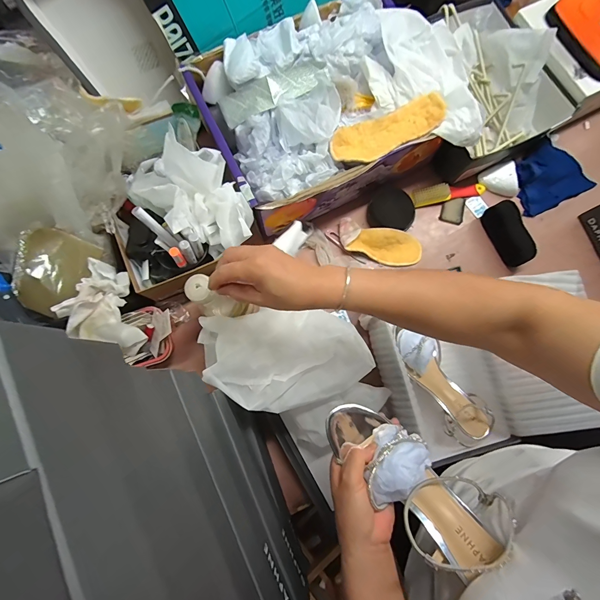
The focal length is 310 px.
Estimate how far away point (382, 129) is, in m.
0.498
